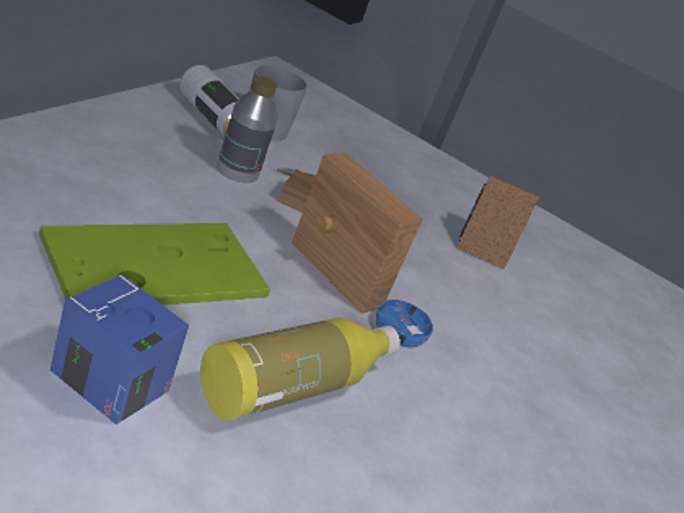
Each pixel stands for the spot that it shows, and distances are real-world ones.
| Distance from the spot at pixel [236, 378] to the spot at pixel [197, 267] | 0.213 m |
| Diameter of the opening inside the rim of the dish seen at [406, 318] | 0.061 m |
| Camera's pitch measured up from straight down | 59° |
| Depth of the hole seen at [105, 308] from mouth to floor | 0.003 m |
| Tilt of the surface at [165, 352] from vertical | 0° |
